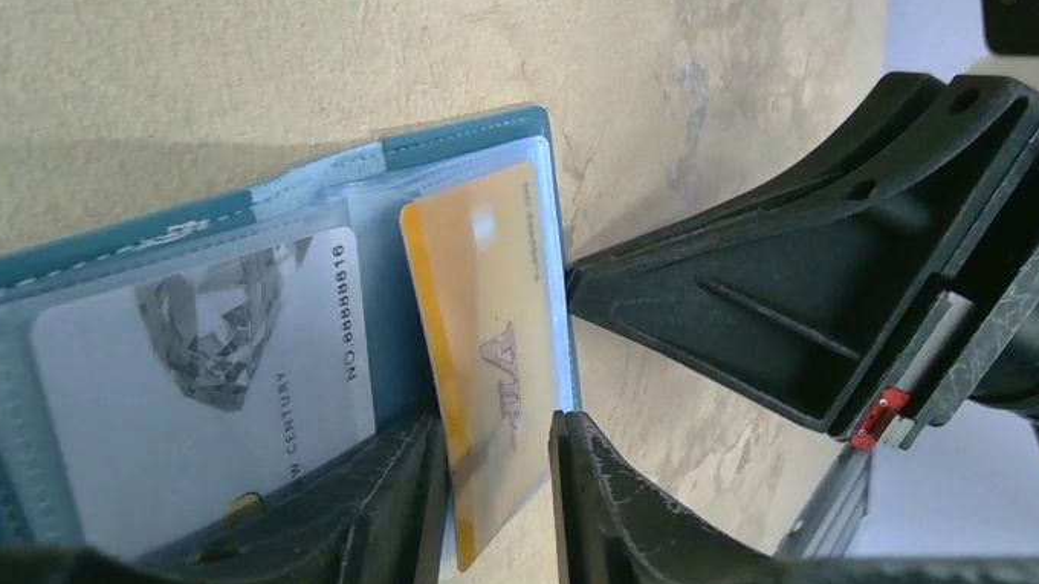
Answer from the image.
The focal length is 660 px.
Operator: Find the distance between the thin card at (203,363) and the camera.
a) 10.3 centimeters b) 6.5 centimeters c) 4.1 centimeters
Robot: a) 10.3 centimeters
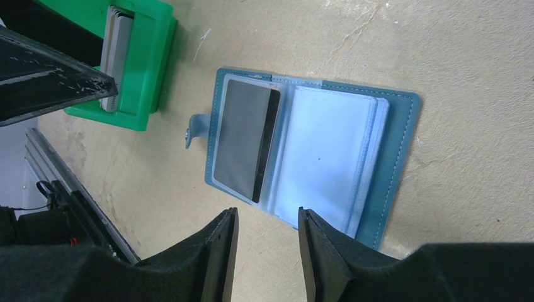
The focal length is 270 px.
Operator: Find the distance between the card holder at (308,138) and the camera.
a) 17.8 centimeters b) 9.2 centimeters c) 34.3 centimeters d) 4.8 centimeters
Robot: a) 17.8 centimeters
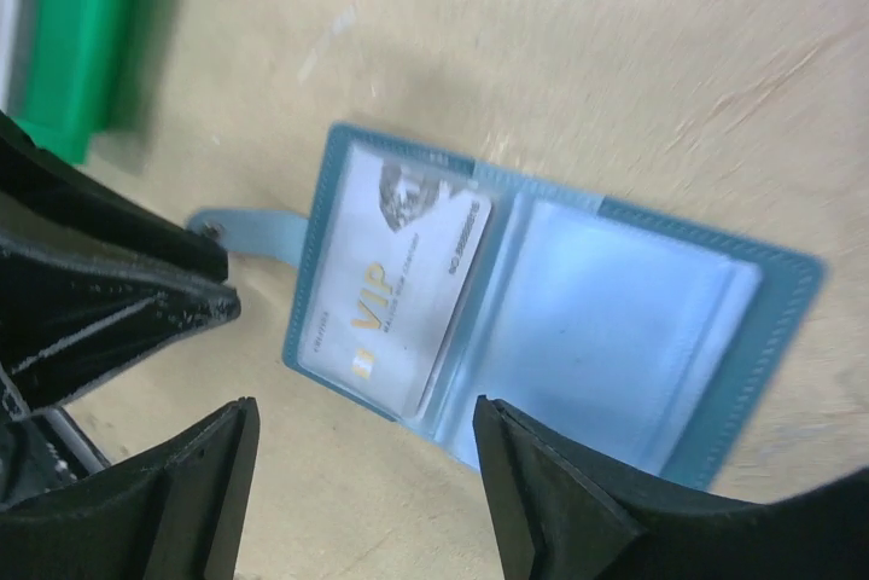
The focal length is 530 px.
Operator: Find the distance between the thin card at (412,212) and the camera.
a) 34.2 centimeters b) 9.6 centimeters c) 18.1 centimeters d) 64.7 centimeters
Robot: c) 18.1 centimeters
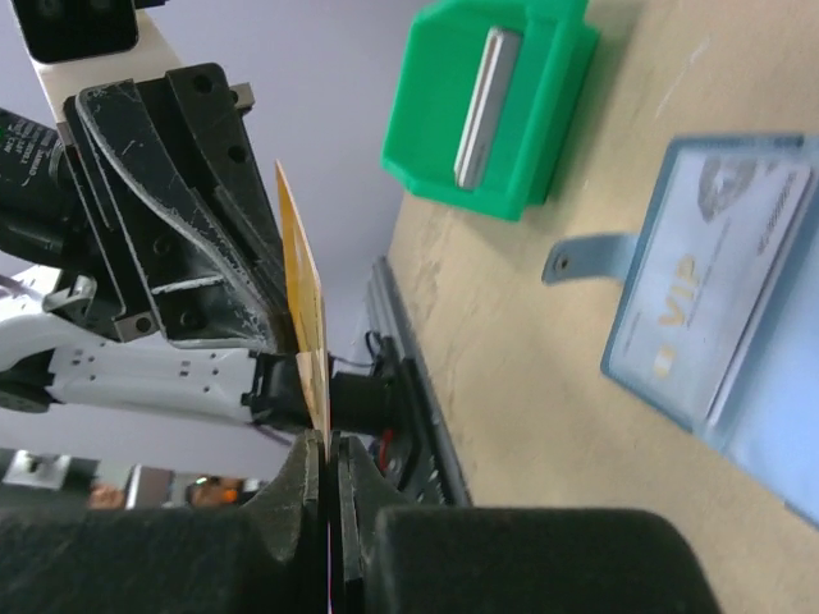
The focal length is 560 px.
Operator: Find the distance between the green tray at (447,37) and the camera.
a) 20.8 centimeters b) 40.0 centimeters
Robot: b) 40.0 centimeters
